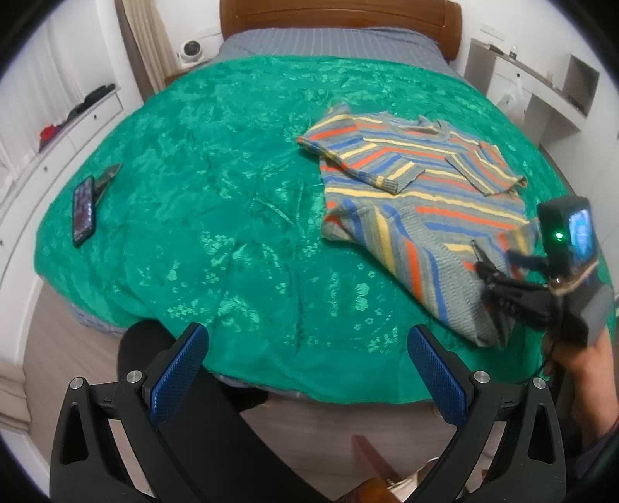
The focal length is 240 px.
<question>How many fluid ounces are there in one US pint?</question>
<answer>There are 16 US fluid ounces in one US pint.</answer>
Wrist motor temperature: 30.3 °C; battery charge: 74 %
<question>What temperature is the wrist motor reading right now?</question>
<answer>30.3 °C</answer>
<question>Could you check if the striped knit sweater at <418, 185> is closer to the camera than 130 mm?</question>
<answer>No</answer>
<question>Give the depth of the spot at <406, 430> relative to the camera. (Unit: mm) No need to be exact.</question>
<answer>Around 544 mm</answer>
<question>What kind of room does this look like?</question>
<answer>It looks like a bedroom.</answer>
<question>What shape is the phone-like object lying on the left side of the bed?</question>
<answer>It is a flat rectangle with rounded corners.</answer>
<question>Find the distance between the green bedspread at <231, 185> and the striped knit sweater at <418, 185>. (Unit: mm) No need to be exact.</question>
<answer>Around 262 mm</answer>
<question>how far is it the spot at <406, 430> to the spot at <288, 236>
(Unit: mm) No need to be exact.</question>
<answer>Around 716 mm</answer>
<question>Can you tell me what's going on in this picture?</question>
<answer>A striped garment is laid out on a green-covered bed while a hand holds a dark gripper device over it, with another gripper's jaws showing at the bottom edge.</answer>
